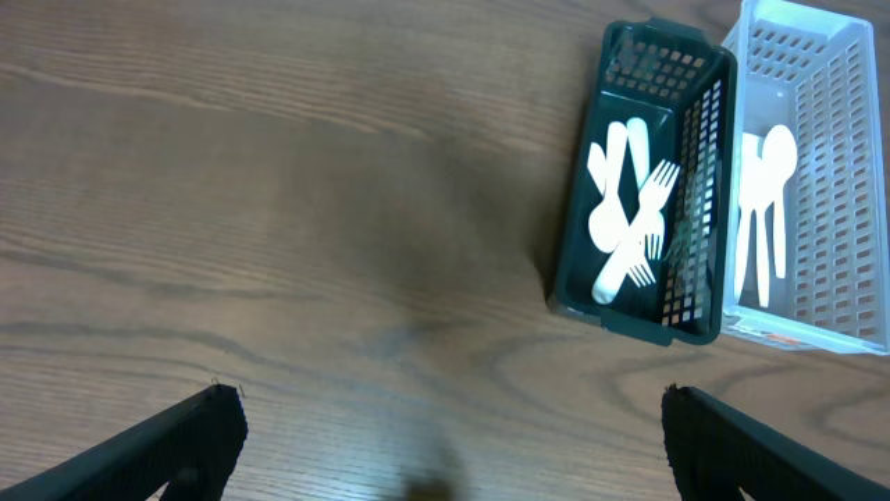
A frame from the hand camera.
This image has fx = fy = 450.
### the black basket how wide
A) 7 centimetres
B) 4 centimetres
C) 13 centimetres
C

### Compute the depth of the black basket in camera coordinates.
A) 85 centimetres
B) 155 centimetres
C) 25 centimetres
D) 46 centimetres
D

